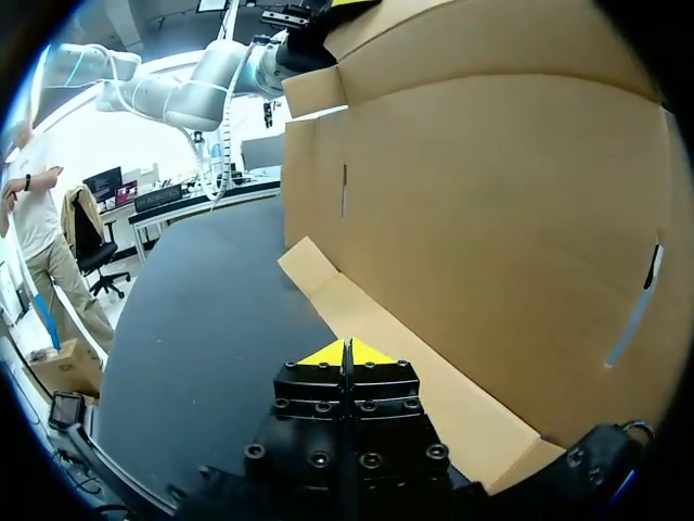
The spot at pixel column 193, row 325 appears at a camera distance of 15 centimeters.
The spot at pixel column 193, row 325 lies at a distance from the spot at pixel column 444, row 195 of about 20 centimeters.
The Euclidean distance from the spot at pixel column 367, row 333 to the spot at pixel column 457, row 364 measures 6 centimeters.
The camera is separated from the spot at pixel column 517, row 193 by 7 centimeters.
